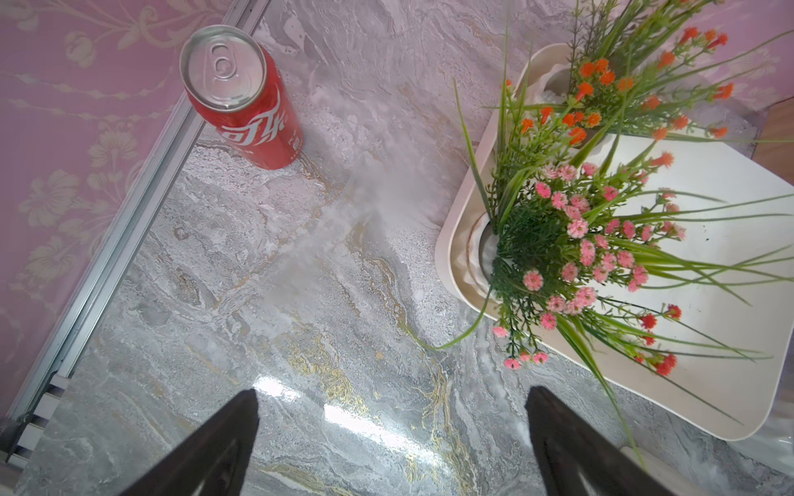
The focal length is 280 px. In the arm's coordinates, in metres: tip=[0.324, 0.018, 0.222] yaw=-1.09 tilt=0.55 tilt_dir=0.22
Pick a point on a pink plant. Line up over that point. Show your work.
Pink plant: pixel (571, 240)
Spot straight below the gripper: (364, 306)
Error right in the image ~ 0.116 m
Error up in the image ~ 0.056 m
Image right, in the arm's axes = (cos(yaw), sin(yaw)) = (cos(-1.09), sin(-1.09)) = (0.462, -0.887)
Image up, in the arm's axes = (-sin(yaw), cos(yaw)) = (0.887, 0.462)
Move = error right * image right + error up * image up = 0.116 * (0.462, -0.887) + 0.056 * (0.887, 0.462) = (0.103, -0.077) m
Goal = tip + move = (0.324, 0.018) + (0.103, -0.077) = (0.427, -0.059) m
Distance to move = sqrt(0.103**2 + (-0.077)**2) = 0.129 m
Lined up before the move (within 0.02 m)? 0.129 >= 0.02, so no
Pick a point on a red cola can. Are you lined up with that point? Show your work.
Red cola can: pixel (240, 94)
Spot straight below the gripper: (364, 306)
Error right in the image ~ -0.088 m
Error up in the image ~ 0.150 m
Image right, in the arm's axes = (cos(yaw), sin(yaw)) = (cos(-1.09), sin(-1.09)) = (0.462, -0.887)
Image up, in the arm's axes = (-sin(yaw), cos(yaw)) = (0.887, 0.462)
Move = error right * image right + error up * image up = -0.088 * (0.462, -0.887) + 0.150 * (0.887, 0.462) = (0.092, 0.147) m
Goal = tip + move = (0.324, 0.018) + (0.092, 0.147) = (0.416, 0.165) m
Distance to move = sqrt(0.092**2 + 0.147**2) = 0.173 m
Lined up (within 0.02 m)? 0.173 >= 0.02, so no
